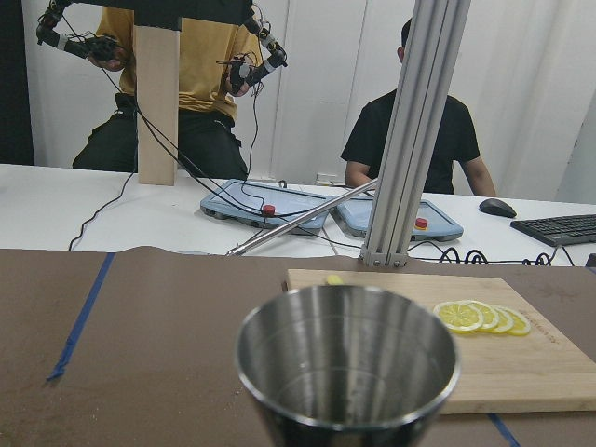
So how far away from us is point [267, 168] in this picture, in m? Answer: 2.567 m
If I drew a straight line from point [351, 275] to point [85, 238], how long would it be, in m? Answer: 0.549 m
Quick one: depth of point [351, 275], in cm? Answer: 59.5 cm
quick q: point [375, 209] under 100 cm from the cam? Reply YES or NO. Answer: YES
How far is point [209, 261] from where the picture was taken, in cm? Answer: 61.5 cm
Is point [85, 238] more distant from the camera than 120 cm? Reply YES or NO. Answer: NO
